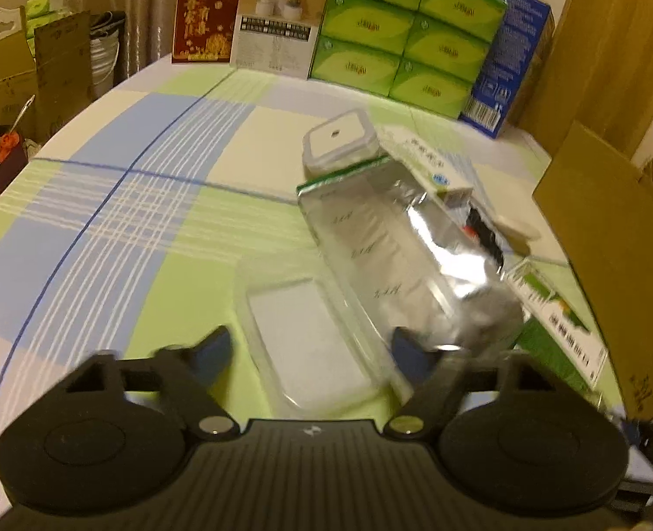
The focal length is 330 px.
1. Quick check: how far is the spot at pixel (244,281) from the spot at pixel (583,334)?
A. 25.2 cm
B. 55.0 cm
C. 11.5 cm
A. 25.2 cm
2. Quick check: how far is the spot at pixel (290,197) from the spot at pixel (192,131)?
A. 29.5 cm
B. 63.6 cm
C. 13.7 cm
C. 13.7 cm
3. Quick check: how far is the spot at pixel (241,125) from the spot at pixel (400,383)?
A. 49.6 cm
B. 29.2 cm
B. 29.2 cm
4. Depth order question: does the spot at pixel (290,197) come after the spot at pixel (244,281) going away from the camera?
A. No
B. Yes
B. Yes
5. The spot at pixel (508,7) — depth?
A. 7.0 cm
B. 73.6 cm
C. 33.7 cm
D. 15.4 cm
C. 33.7 cm
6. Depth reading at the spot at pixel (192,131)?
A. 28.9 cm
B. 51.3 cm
A. 28.9 cm
